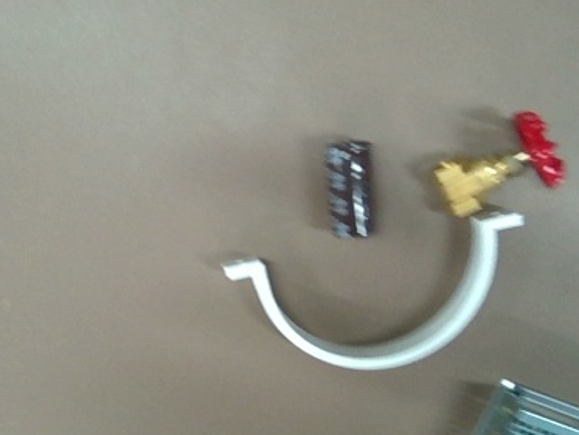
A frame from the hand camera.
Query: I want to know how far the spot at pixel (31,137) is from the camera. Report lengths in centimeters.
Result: About 40.9 centimeters.
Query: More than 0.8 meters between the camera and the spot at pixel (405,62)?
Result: No.
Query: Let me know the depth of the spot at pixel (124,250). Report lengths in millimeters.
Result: About 424 millimeters.
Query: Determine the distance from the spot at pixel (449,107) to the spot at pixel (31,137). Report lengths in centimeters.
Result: About 28.5 centimeters.
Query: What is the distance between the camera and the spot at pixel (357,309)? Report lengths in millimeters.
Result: About 437 millimeters.
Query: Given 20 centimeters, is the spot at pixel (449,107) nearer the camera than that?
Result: No.
